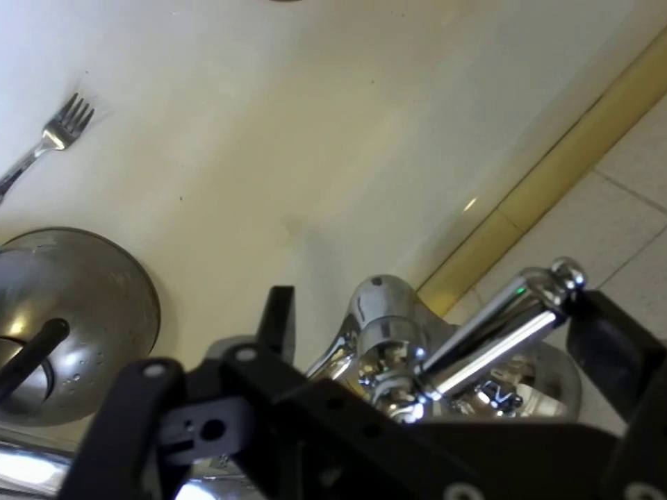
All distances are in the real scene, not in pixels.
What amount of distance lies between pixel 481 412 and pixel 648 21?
0.867 feet

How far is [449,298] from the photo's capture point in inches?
14.72

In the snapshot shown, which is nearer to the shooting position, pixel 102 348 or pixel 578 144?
pixel 578 144

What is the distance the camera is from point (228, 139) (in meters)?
0.499

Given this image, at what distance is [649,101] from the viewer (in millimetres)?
314

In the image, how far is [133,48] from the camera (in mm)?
467

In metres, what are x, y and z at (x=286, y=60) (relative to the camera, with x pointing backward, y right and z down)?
(-0.470, -0.043, -0.175)

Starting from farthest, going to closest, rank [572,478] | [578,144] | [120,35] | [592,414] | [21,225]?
[21,225], [120,35], [578,144], [592,414], [572,478]

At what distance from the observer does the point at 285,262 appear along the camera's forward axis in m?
0.546

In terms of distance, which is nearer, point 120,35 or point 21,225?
point 120,35

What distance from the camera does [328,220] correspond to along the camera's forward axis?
20.61 inches

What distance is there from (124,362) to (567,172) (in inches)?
16.79

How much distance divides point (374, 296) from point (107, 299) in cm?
35.5

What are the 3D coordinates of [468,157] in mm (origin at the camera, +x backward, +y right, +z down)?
(-481, 127, -87)

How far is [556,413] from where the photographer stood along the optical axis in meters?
0.233

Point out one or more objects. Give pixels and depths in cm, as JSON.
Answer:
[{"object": "fork", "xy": [55, 137], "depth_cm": 49.2}, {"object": "steel kettle", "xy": [87, 312], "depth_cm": 47.4}]

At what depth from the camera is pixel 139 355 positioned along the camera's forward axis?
0.525m

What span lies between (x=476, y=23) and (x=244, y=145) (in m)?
0.240
